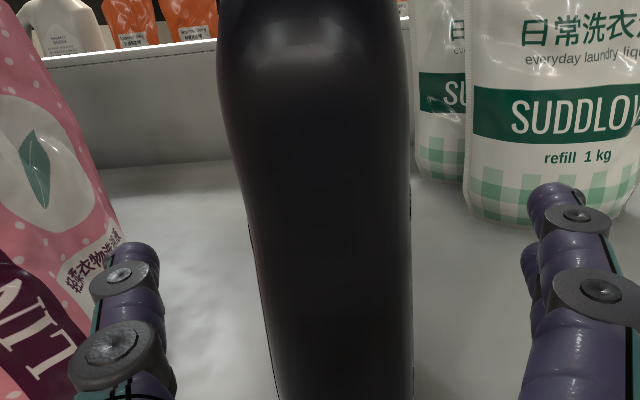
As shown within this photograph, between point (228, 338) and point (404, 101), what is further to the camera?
point (228, 338)

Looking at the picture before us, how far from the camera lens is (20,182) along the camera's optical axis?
0.174 meters

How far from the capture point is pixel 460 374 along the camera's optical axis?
20.8 centimetres

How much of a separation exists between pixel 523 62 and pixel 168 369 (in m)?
0.293

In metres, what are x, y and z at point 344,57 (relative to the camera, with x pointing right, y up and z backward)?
(0.006, 0.032, -0.087)

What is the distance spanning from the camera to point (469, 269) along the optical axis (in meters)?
0.287

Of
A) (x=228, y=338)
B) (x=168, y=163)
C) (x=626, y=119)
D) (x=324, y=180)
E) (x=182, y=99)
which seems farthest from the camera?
(x=168, y=163)

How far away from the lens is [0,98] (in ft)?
0.612

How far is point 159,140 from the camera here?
1.894 feet

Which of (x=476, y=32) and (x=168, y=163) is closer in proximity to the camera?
(x=476, y=32)

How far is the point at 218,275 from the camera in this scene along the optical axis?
0.314 meters

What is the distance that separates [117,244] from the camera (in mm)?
233

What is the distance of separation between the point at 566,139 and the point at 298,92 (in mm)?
263

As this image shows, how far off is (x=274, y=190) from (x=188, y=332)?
0.193 meters

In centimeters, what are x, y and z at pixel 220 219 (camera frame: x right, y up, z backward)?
(-10.4, -2.0, -40.3)

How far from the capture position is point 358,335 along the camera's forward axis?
125 millimetres

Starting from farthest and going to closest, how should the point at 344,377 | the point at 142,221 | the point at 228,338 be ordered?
1. the point at 142,221
2. the point at 228,338
3. the point at 344,377

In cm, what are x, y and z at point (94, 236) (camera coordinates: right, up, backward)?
(-12.4, -2.0, -21.2)

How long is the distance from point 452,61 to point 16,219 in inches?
13.80

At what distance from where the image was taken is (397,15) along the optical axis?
0.102 meters

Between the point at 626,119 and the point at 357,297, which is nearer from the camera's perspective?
the point at 357,297

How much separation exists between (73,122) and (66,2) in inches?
34.36

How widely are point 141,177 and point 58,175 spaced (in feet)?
1.205
